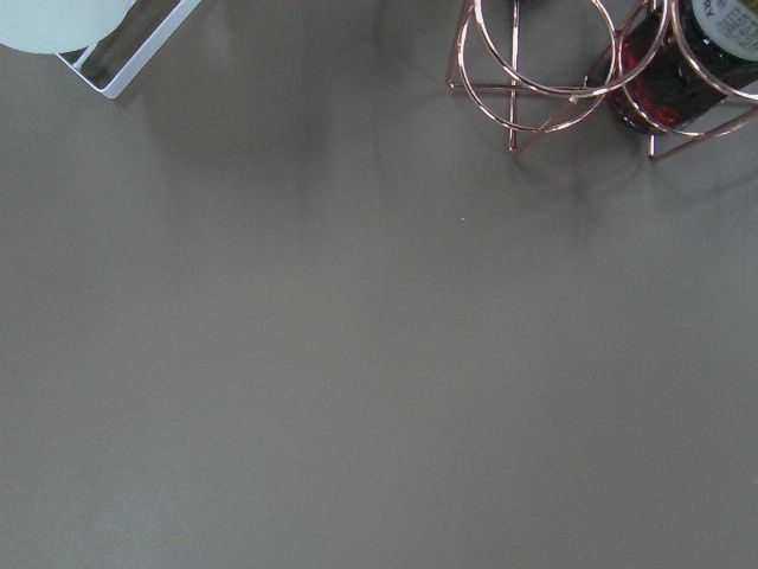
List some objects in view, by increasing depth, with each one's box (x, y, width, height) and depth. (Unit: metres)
1. dark red glass bottle: [608, 0, 150, 134], 0.303 m
2. copper wire rack: [445, 0, 313, 161], 0.340 m

